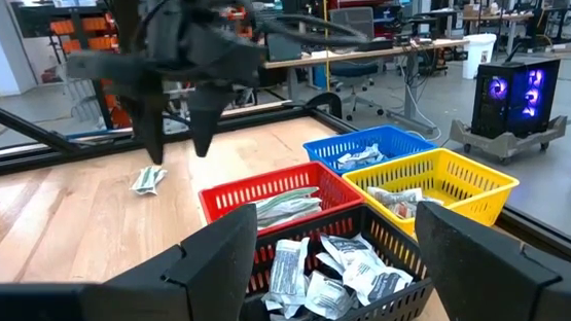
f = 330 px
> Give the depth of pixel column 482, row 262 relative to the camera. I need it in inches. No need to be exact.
3 in
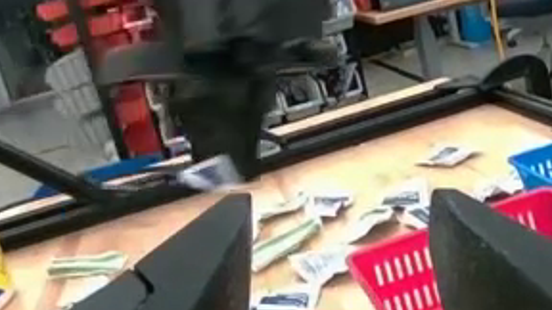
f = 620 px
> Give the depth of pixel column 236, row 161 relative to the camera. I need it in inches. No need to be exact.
17 in
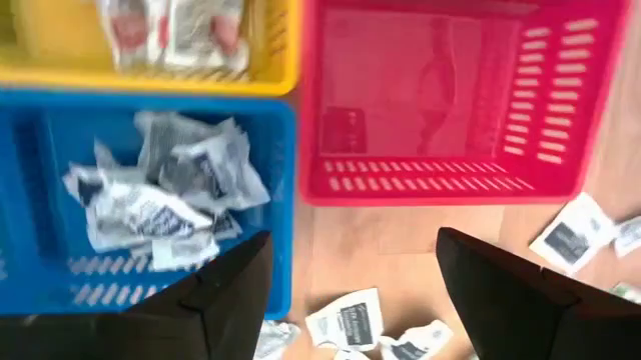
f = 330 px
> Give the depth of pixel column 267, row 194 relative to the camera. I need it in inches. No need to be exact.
7 in
